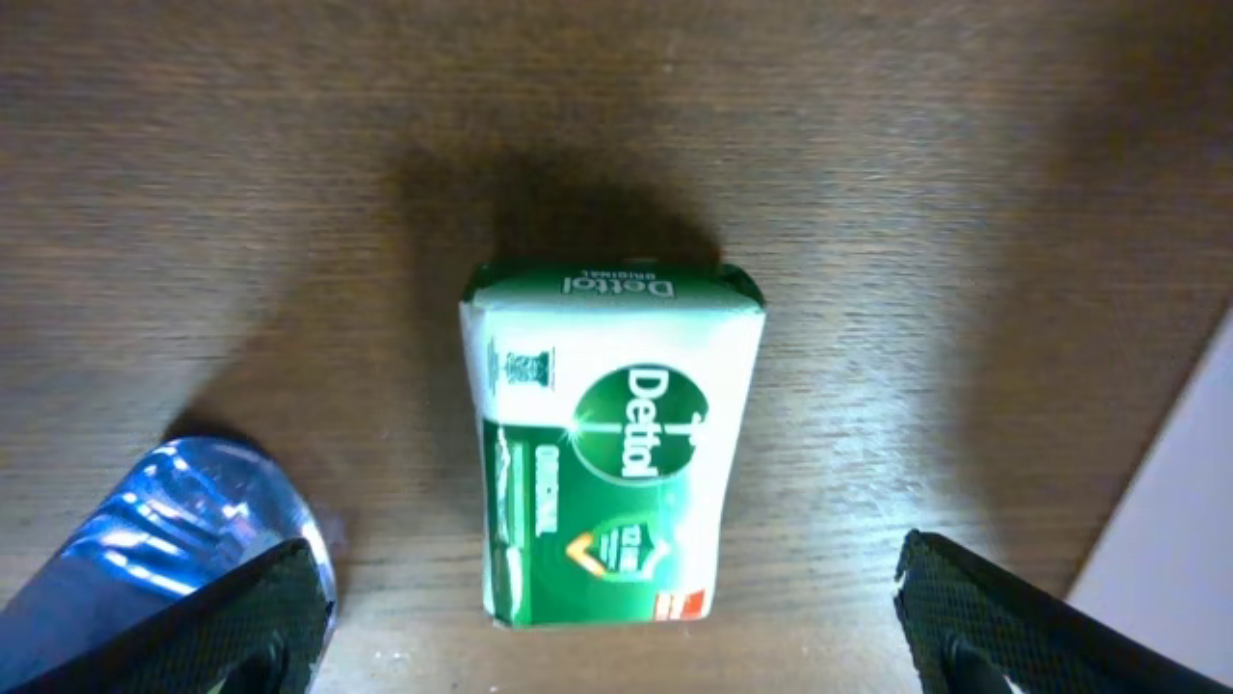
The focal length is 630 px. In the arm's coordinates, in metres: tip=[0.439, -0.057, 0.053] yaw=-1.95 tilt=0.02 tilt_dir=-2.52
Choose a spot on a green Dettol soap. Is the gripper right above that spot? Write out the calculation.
Green Dettol soap: at (609, 346)
Going straight down, the gripper lands at: (611, 443)
Gap right in the picture ≈ 0.000 m
Gap up in the picture ≈ 0.022 m
Picture right, in the arm's axes = (cos(yaw), sin(yaw)) = (cos(-1.95), sin(-1.95)) = (-0.370, -0.929)
Picture up, in the arm's axes = (-sin(yaw), cos(yaw)) = (0.929, -0.370)
Move = gap right * picture right + gap up * picture up = 0.000 * (-0.370, -0.929) + 0.022 * (0.929, -0.370) = (0.020, -0.008) m
New position = tip + move = (0.439, -0.057) + (0.020, -0.008) = (0.459, -0.065) m
Distance to move = sqrt(0.020^2 + (-0.008)^2) = 0.022 m
Lined up (within 0.02 m)? 0.022 >= 0.02, so no
